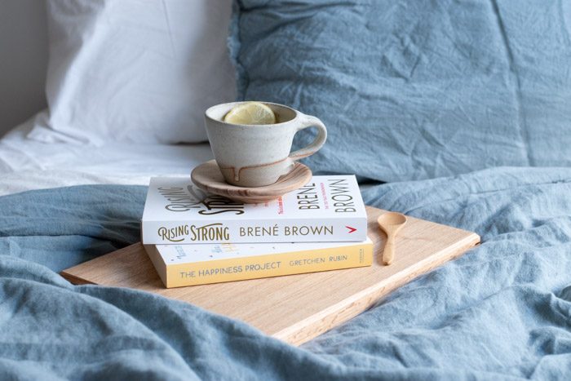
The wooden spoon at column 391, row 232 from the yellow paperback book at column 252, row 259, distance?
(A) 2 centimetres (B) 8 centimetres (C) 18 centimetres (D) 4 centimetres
C
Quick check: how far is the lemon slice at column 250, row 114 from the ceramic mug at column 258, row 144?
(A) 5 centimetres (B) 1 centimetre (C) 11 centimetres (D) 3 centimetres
A
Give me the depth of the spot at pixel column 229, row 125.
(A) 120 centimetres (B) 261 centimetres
A
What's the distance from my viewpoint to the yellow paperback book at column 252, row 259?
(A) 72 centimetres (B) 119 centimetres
B
